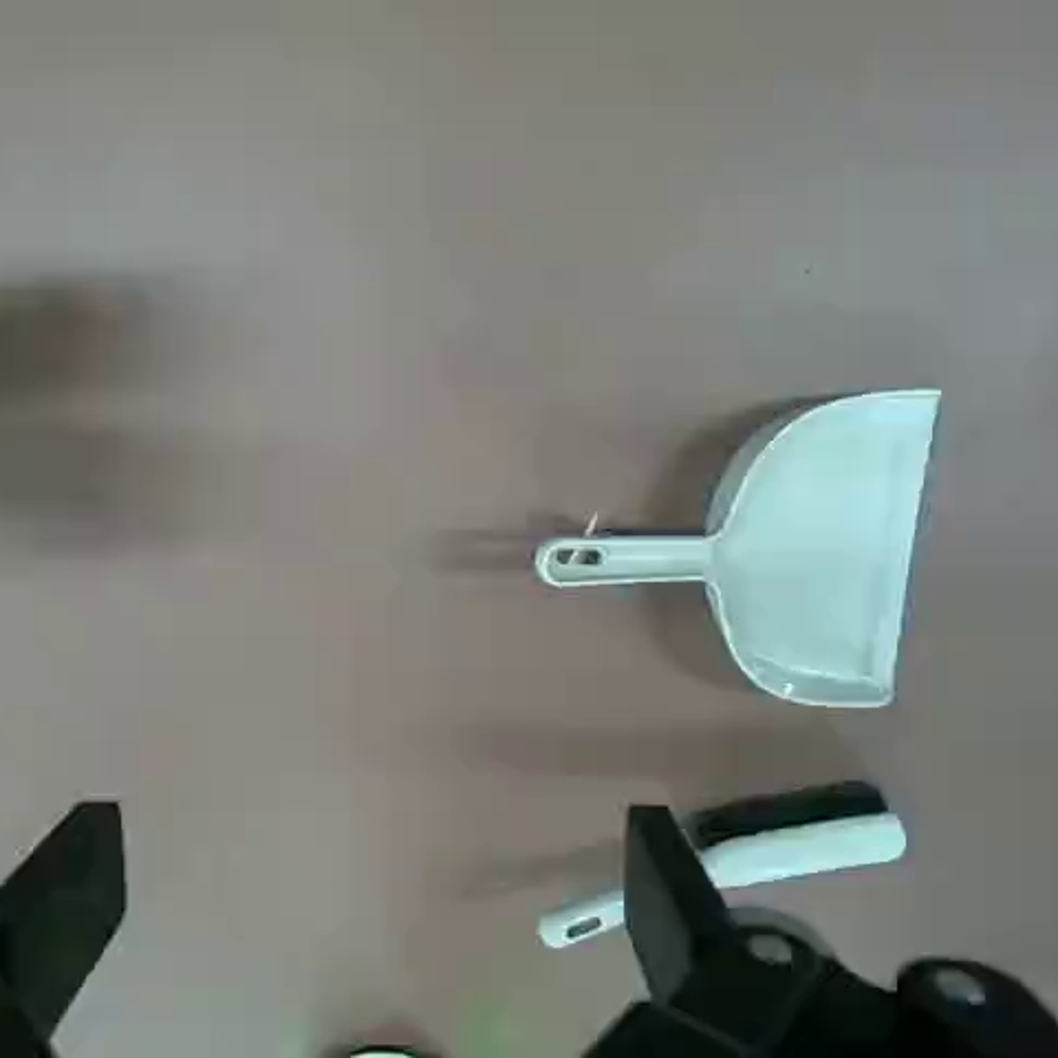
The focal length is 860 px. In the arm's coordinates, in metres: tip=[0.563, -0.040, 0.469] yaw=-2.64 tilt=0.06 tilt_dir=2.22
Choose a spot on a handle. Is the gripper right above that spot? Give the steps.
Handle: at (569, 560)
Going straight down, the gripper lands at: (418, 488)
Offset right in the picture ≈ 0.103 m
Offset up in the picture ≈ -0.044 m
Picture right, in the arm's axes = (cos(yaw), sin(yaw)) = (cos(-2.64), sin(-2.64)) = (-0.877, -0.481)
Picture up, in the arm's axes = (-sin(yaw), cos(yaw)) = (0.481, -0.877)
Move = offset right × picture right + offset up × picture up = 0.103 × (-0.877, -0.481) + (-0.044) × (0.481, -0.877) = (-0.111, -0.011) m
Target = tip + move = (0.563, -0.040) + (-0.111, -0.011) = (0.452, -0.051) m
Length of the move = √((-0.111)² + (-0.011)²) = 0.112 m
Lined up (within 0.02 m)? 0.112 ≥ 0.02, so no
